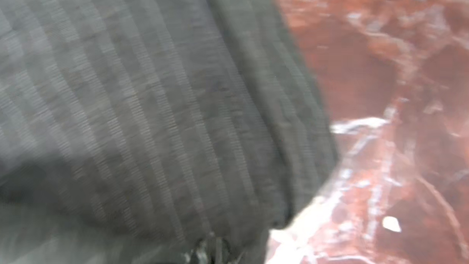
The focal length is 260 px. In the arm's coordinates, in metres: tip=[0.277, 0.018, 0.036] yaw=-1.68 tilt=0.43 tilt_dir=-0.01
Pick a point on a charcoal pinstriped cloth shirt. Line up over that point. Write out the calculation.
Charcoal pinstriped cloth shirt: pixel (85, 109)
Going straight down, the gripper lands at: (208, 218)
Error right in the picture: about -0.049 m
Error up in the picture: about 0.047 m
Picture right, in the arm's axes = (cos(yaw), sin(yaw)) = (cos(-1.68), sin(-1.68)) = (-0.109, -0.994)
Picture up, in the arm's axes = (-sin(yaw), cos(yaw)) = (0.994, -0.109)
Move = error right * picture right + error up * picture up = -0.049 * (-0.109, -0.994) + 0.047 * (0.994, -0.109) = (0.052, 0.044) m
New position = tip + move = (0.277, 0.018) + (0.052, 0.044) = (0.329, 0.062) m
Distance to move = sqrt(0.052^2 + 0.044^2) = 0.068 m
Lined up before moving (within 0.02 m)? 0.068 >= 0.02, so no
